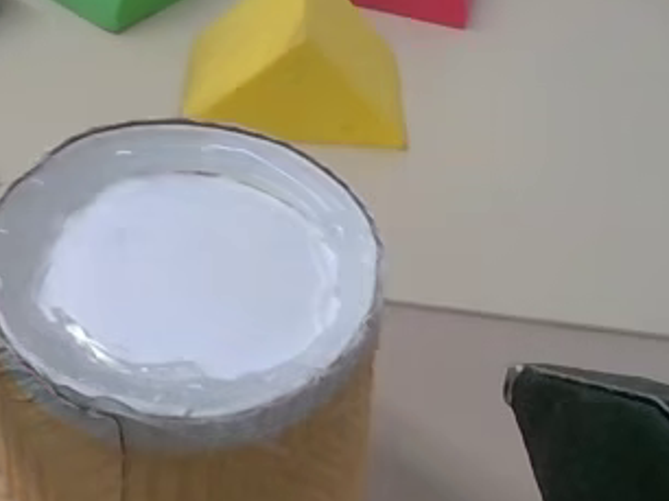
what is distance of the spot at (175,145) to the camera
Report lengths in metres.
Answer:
Approximately 0.119 m.
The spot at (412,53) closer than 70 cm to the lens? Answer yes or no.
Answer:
Yes.
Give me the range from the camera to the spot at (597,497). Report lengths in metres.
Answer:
Approximately 0.087 m.
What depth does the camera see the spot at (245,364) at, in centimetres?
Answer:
Approximately 9.5 cm.
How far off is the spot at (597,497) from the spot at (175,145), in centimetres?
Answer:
Approximately 6.9 cm.
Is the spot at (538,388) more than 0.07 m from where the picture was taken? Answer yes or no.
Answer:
Yes.
